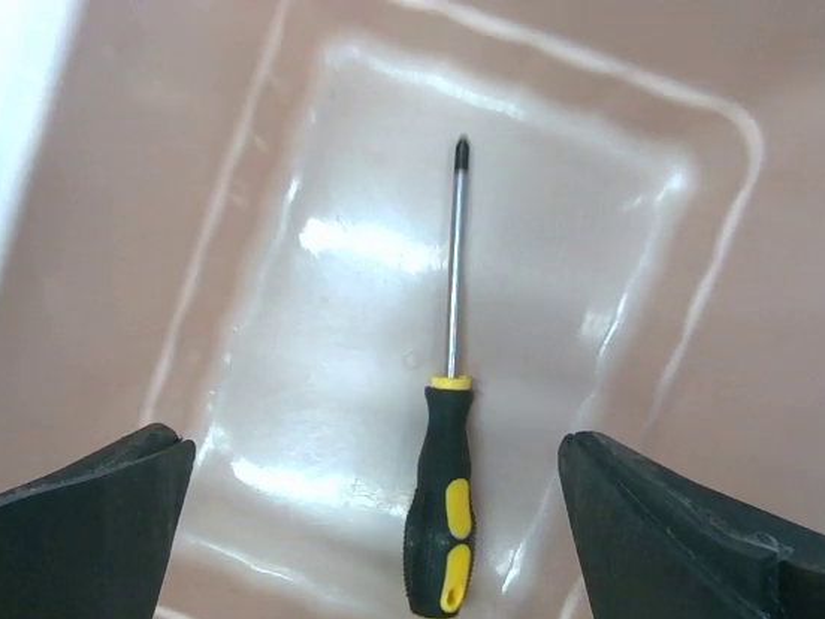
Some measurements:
Moving straight along its axis, the tool tip reaches the level of the screwdriver at x=438, y=516 after 1.5 in.
The side-to-side move that centers the gripper on the screwdriver at x=438, y=516 is 1.0 in right.
